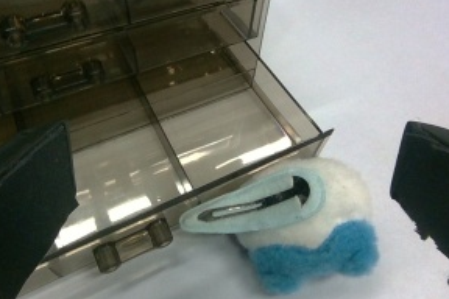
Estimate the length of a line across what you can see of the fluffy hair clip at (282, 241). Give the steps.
True span: about 5.3 cm
Opposite edges: (265, 170), (294, 288)
Span in the image = sqrt((294 - 265)^2 + (288 - 170)^2) = 122 px
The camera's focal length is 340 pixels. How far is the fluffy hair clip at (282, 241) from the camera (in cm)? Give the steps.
Depth = focal length * true span / span in the image = 340 * 5.3 / 122 = 14.8 cm
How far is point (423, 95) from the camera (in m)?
0.235
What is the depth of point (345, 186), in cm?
14.9
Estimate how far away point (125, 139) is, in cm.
20.5
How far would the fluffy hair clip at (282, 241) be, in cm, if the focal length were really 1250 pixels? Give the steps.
Depth = focal length * true span / span in the image = 1250 * 5.3 / 122 = 54.3 cm
